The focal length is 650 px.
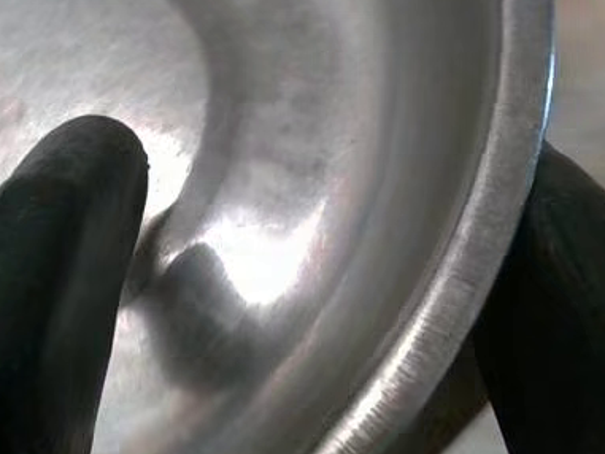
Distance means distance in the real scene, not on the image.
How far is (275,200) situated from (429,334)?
0.051 meters

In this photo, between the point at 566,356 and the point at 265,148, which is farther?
the point at 265,148

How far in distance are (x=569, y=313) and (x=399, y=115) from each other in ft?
0.160

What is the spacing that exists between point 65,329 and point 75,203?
0.050 feet

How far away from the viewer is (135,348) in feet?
0.352

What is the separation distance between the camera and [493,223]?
0.070m

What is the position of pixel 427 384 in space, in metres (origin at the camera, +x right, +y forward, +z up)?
(0.012, 0.065, -0.016)

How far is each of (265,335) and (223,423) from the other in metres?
0.015

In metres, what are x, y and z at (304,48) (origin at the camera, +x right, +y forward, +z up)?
(0.000, 0.119, 0.034)

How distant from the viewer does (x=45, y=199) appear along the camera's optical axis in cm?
6.7

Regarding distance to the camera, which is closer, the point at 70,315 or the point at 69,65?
the point at 70,315

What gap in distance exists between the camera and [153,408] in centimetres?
10.1

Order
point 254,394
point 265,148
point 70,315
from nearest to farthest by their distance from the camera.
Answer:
point 70,315 < point 254,394 < point 265,148

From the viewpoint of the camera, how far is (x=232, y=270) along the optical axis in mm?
109

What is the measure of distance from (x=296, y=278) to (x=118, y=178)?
35 mm

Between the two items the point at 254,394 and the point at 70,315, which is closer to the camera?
the point at 70,315

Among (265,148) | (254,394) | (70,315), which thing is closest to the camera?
(70,315)

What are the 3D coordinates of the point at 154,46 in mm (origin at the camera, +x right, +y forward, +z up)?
(-31, 130, 38)

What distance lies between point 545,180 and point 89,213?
5.1 cm

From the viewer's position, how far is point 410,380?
0.065m

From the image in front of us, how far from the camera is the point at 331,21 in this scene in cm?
11.8

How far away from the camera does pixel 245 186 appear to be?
0.377ft

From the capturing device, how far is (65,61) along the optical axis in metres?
0.133
